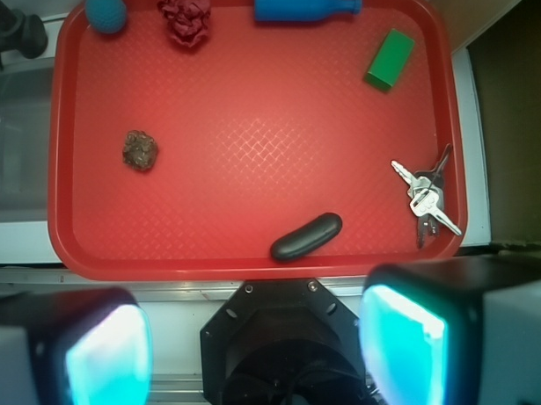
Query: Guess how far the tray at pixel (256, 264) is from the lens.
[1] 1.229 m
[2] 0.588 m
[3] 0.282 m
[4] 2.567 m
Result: 3
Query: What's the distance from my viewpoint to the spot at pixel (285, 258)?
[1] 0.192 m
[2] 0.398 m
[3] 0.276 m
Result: 3
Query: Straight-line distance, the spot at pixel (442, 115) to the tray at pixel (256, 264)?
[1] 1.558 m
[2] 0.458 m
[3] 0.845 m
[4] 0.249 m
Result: 4
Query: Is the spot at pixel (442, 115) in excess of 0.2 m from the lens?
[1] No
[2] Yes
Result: 2
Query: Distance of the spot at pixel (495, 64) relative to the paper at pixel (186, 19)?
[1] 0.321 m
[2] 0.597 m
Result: 1
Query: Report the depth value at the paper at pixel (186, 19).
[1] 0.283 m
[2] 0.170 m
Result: 1
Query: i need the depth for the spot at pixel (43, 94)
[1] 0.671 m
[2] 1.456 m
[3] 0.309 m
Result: 3
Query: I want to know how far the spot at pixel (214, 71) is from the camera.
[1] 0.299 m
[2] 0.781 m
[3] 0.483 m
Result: 1
